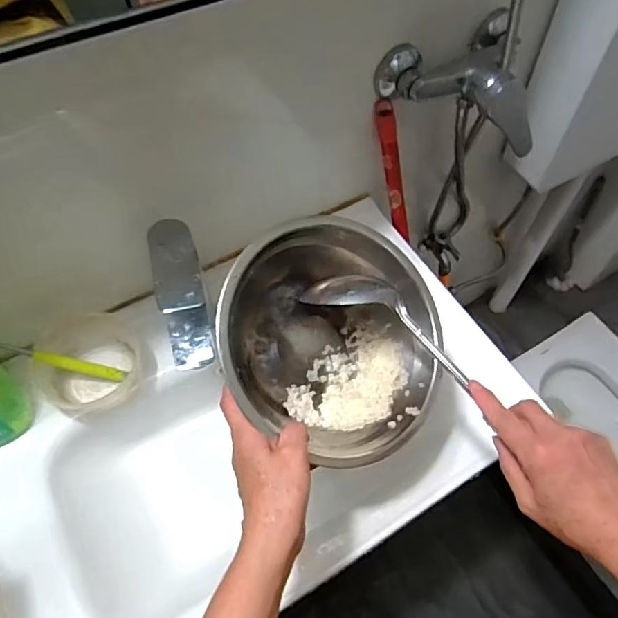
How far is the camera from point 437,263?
0.947m

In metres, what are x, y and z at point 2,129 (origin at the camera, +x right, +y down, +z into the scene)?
(-0.380, -0.223, 0.678)

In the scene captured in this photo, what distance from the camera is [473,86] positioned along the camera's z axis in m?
0.578

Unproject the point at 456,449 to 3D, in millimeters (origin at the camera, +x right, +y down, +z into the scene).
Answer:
(168, 160, 566)

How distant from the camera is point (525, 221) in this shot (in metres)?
1.087

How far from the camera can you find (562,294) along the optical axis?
1.393m

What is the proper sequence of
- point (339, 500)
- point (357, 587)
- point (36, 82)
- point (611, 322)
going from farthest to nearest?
1. point (611, 322)
2. point (357, 587)
3. point (36, 82)
4. point (339, 500)

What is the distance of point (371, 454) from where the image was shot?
0.439 metres

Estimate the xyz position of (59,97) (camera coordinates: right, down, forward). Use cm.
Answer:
(-32.5, -27.6, 71.1)

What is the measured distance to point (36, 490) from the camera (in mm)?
548

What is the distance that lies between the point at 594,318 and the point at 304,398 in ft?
3.940

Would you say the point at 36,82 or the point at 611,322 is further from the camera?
the point at 611,322

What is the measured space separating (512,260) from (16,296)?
3.278 feet

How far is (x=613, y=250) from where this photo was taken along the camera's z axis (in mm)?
1284

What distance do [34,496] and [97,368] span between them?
14.3 centimetres

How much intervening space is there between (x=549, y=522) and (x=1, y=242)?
70.1 centimetres

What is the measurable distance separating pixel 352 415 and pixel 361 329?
9.0cm

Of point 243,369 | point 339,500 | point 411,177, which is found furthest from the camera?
point 411,177

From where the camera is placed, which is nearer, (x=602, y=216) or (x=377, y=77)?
(x=377, y=77)

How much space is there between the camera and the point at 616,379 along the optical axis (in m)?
1.266

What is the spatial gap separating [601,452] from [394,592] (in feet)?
3.267

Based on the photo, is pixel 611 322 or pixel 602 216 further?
pixel 611 322

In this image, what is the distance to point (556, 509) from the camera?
1.056 feet
